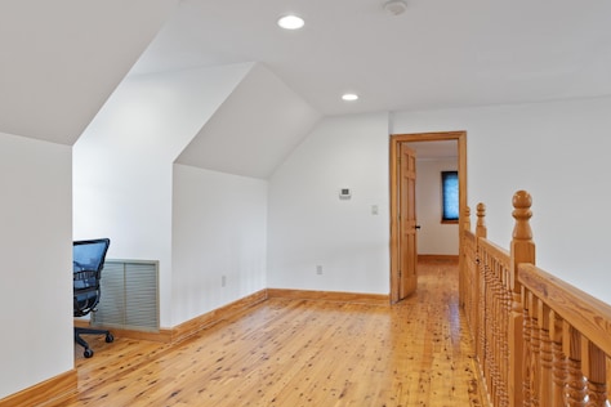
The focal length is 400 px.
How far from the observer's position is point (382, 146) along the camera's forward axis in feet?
15.8

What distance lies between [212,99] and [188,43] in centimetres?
54

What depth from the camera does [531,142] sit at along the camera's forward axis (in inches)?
174

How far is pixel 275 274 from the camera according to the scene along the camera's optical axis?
5.23m

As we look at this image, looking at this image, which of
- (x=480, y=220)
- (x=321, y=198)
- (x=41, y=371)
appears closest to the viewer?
(x=41, y=371)

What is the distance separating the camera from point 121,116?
3.74 m

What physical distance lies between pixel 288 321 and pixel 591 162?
12.0 feet

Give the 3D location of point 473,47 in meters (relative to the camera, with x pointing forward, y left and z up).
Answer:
(3.00, -1.27, 1.18)

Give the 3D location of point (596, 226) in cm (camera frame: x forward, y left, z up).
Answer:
(418, -314, -24)

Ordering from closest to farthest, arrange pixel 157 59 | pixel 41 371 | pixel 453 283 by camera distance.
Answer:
pixel 41 371
pixel 157 59
pixel 453 283

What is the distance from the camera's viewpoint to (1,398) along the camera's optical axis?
216cm

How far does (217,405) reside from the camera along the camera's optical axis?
2.30 meters

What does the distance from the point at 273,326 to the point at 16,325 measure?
2.14 metres

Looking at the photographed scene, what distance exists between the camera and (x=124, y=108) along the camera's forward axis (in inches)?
147

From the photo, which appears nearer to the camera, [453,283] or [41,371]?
[41,371]

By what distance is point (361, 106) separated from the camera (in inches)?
183

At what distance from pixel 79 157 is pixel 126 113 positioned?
0.65 metres

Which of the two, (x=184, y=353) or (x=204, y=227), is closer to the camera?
(x=184, y=353)

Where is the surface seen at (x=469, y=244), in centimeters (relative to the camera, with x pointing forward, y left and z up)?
(358, -150, -37)

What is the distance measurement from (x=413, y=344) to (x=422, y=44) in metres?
2.38

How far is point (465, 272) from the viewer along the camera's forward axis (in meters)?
4.30

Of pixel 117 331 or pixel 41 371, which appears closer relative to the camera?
pixel 41 371

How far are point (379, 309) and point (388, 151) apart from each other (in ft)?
6.12
